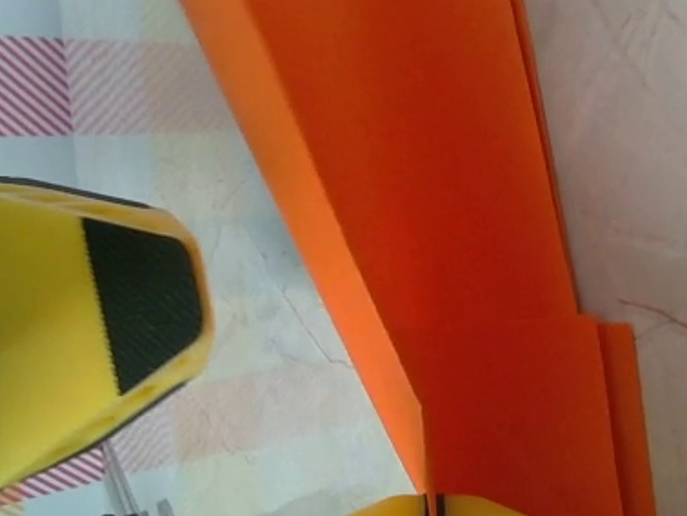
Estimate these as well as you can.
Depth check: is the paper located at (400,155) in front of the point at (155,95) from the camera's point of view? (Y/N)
Y.
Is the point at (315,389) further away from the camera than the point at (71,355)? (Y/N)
Y.
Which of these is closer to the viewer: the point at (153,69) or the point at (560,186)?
The point at (560,186).
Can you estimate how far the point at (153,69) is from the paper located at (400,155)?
235 millimetres.
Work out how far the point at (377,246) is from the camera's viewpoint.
91 millimetres.
